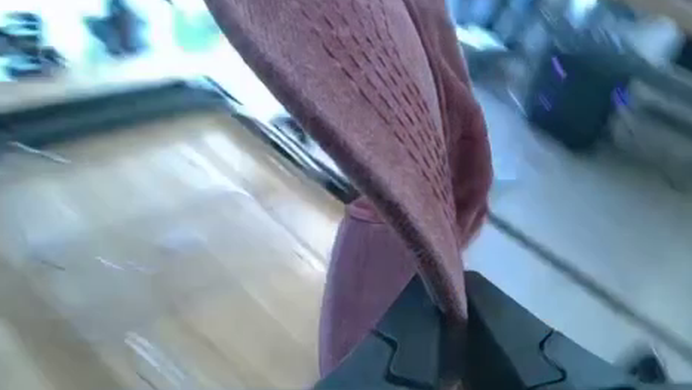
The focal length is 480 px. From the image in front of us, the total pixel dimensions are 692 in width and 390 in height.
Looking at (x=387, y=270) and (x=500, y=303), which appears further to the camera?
(x=387, y=270)

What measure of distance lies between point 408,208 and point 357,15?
0.126ft

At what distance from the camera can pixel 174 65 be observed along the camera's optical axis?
33.96 inches

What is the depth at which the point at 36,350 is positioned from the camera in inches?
16.79

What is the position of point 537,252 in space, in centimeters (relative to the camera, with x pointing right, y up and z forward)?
(78.9, -23.8, 189.4)

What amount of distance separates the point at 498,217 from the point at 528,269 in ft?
1.001

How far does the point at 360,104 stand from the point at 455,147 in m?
0.043

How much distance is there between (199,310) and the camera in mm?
488

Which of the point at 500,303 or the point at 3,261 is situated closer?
the point at 500,303

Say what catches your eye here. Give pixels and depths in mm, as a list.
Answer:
- red hat [440, 288]: 85 mm

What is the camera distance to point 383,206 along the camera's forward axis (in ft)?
0.270

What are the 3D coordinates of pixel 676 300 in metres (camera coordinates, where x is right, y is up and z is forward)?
(1.347, -0.430, 1.789)

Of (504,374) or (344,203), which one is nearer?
(504,374)

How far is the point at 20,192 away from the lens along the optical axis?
1.869ft

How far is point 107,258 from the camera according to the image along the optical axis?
20.44 inches

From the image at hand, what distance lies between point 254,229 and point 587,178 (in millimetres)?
2317

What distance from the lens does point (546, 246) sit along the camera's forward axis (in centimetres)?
192.1

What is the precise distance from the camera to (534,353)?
2.52 inches
